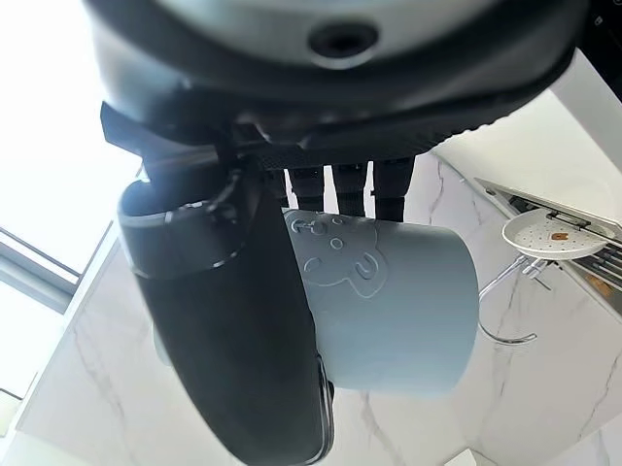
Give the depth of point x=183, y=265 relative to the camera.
about 0.064 m
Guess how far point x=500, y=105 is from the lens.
about 0.055 m
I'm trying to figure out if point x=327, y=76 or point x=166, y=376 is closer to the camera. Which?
point x=327, y=76
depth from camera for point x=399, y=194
about 0.129 m
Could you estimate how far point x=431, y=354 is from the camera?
about 0.101 m
